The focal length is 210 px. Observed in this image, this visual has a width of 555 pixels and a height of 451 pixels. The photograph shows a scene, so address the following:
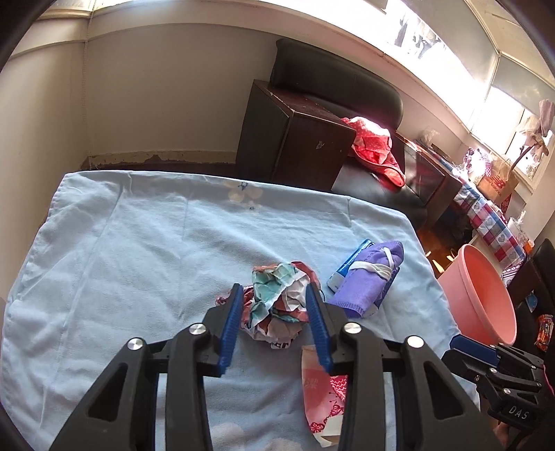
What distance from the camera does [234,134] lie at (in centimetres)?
109.4

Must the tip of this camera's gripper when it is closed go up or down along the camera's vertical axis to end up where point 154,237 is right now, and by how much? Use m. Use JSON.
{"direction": "up", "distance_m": 0.033}

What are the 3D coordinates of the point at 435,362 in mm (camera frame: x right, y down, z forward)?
(56, 44, 49)

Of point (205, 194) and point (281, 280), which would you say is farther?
point (205, 194)

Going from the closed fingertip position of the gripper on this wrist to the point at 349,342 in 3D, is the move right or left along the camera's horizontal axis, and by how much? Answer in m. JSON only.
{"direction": "right", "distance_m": 0.028}

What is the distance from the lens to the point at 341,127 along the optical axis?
0.458 meters

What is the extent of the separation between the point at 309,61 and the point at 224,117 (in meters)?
0.529

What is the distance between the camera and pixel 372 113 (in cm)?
92.4

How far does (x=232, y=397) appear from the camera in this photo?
0.368ft

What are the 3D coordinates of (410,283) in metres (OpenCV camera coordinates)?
(0.174, 0.062, 0.232)

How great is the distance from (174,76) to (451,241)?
233.7 centimetres

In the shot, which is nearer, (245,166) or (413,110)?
(245,166)

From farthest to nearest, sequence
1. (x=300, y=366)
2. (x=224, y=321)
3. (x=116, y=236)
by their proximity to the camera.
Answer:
1. (x=116, y=236)
2. (x=300, y=366)
3. (x=224, y=321)

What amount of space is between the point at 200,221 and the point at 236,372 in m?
0.147

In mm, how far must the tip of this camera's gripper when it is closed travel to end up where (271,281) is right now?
7

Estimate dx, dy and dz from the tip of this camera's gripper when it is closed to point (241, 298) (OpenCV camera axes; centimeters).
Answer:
(-1.7, -0.3, -2.6)

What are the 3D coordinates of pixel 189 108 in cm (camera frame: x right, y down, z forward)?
(-44.0, -65.4, 89.4)

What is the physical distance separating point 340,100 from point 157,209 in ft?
3.301

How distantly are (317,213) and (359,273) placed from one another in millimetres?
124

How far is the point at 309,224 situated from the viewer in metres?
0.253

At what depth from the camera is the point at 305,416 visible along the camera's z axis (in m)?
0.111

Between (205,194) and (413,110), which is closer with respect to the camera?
(205,194)

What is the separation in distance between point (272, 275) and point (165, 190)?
16.7 centimetres

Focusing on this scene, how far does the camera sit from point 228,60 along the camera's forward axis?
0.744 metres

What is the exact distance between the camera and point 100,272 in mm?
139

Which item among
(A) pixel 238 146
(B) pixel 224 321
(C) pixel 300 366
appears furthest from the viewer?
(A) pixel 238 146

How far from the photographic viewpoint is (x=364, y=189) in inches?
26.24
